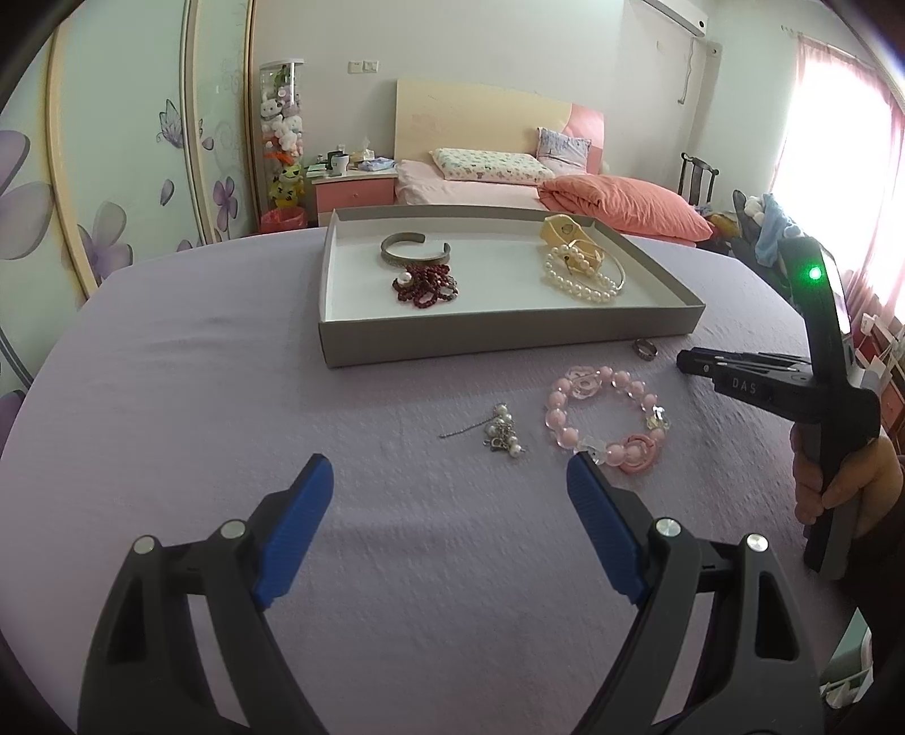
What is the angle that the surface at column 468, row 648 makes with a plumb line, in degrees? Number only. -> 90
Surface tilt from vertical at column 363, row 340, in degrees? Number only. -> 1
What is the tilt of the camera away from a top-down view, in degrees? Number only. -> 46
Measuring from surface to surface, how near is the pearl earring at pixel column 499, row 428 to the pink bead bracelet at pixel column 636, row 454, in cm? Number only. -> 1.9
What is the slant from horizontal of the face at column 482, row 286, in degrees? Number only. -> 1
